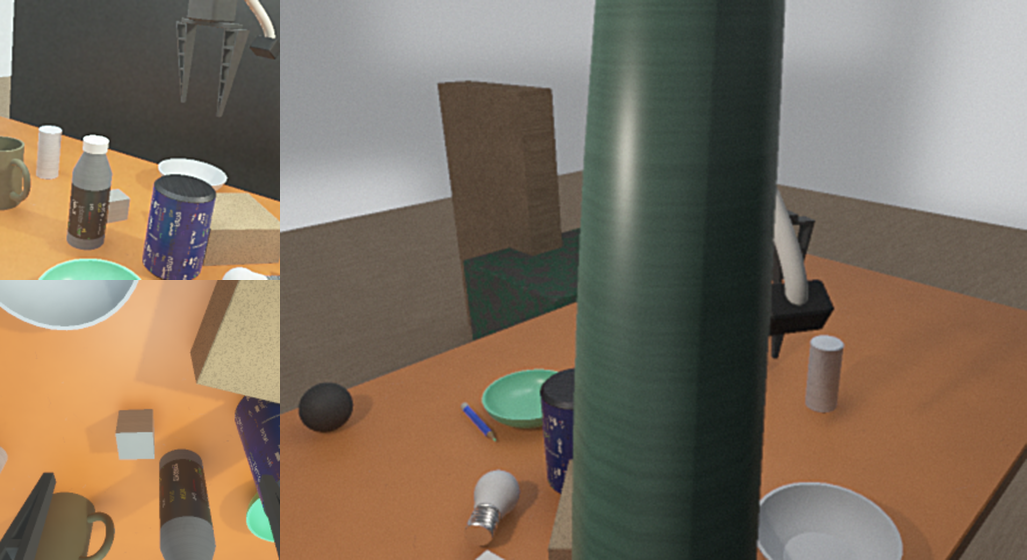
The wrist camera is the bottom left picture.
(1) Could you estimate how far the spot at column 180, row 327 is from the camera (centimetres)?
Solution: 26.5 cm, roughly.
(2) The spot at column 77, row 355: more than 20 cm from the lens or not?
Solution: yes
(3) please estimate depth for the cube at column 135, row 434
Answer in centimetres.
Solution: That's 29.9 cm.
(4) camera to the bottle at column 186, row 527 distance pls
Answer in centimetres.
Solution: Roughly 28.6 cm from the viewpoint.
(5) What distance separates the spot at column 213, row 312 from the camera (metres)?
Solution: The depth is 0.232 m.
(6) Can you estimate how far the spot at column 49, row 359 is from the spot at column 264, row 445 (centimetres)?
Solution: It comes to 20.1 cm.
